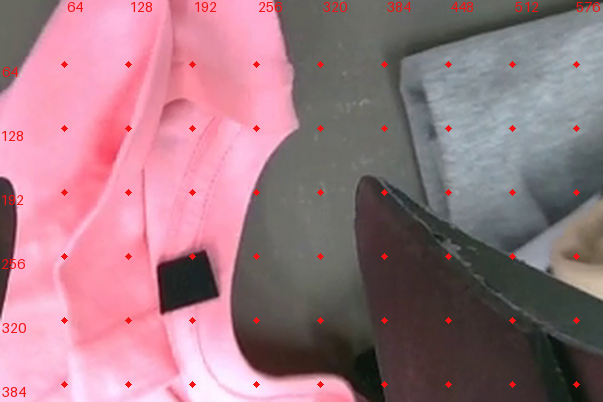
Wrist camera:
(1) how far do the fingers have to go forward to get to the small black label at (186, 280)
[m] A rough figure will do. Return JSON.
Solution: {"estimate_m": 0.03}
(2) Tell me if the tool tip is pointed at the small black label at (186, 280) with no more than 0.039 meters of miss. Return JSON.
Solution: {"estimate": false}
